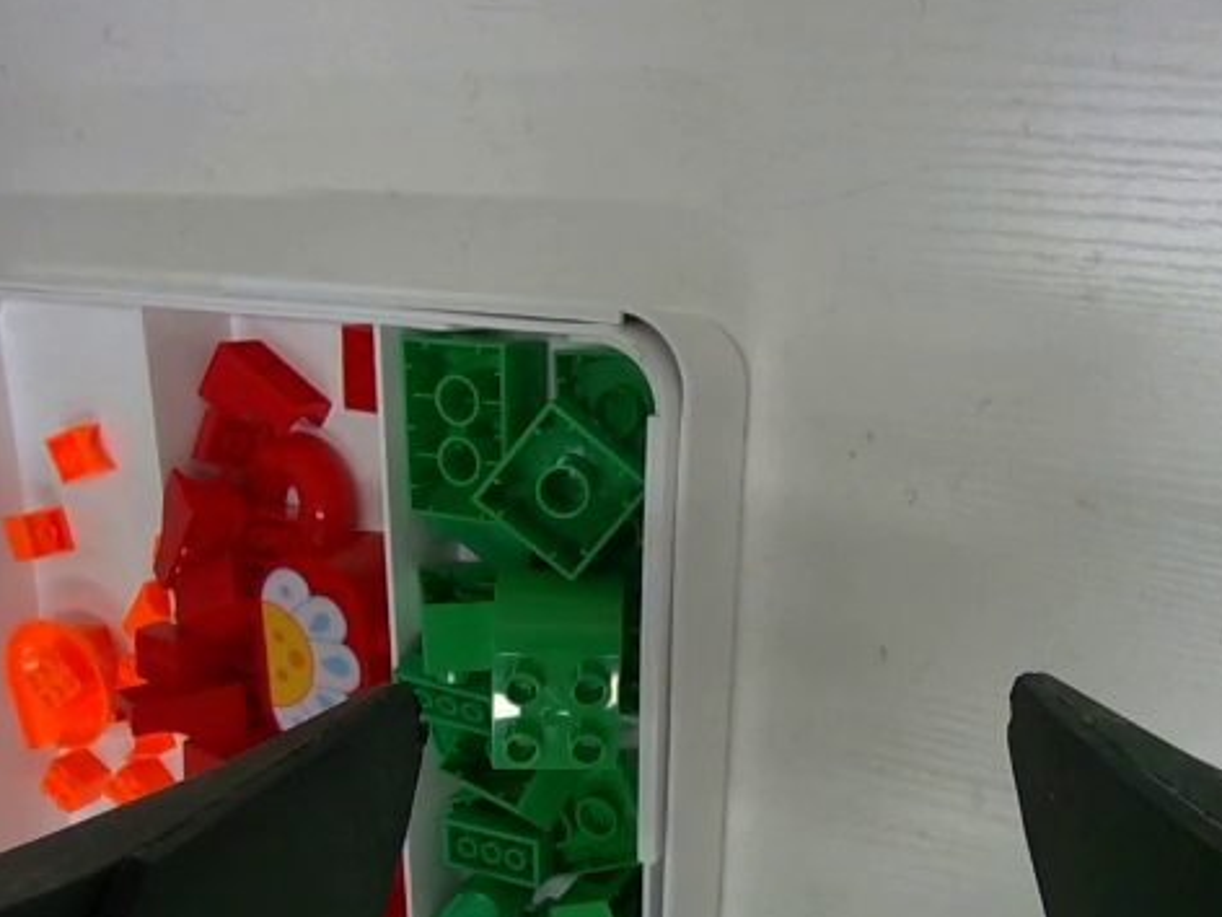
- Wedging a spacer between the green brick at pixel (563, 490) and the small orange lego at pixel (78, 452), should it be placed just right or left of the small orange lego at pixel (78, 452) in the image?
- right
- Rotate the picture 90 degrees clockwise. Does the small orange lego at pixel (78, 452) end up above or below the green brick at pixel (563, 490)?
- above
